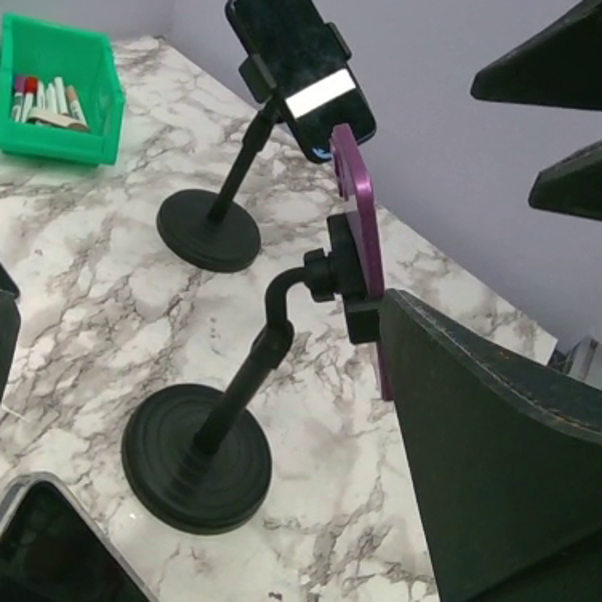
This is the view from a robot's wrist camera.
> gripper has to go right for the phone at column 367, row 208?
yep
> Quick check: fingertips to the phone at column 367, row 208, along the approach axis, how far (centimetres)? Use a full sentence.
The approach-axis offset between the TCP and the phone at column 367, row 208 is 10.0 centimetres.
